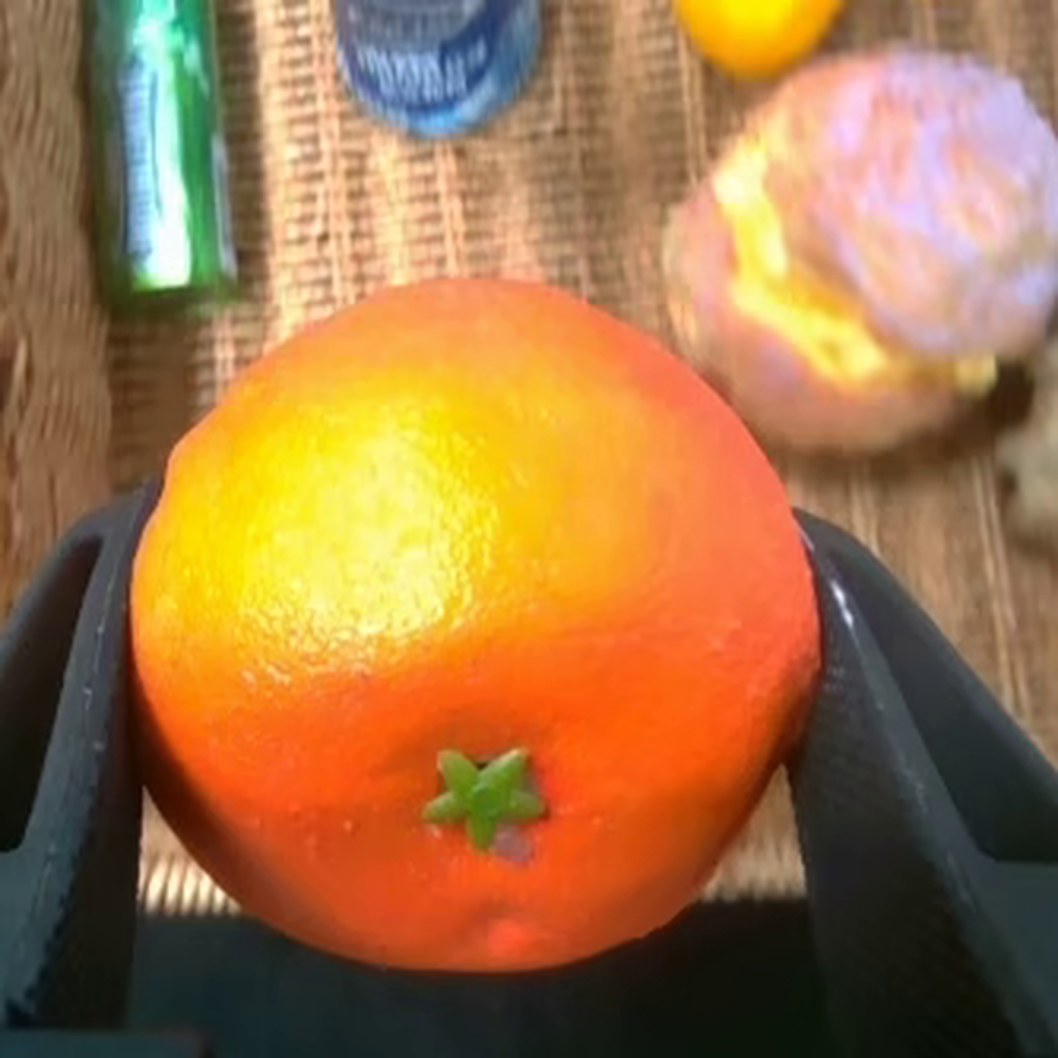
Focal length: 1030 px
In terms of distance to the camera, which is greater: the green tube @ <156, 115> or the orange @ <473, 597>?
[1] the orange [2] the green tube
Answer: [2]
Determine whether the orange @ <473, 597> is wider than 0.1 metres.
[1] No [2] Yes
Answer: [1]
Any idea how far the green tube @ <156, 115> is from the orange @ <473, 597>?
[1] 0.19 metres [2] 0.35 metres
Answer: [1]
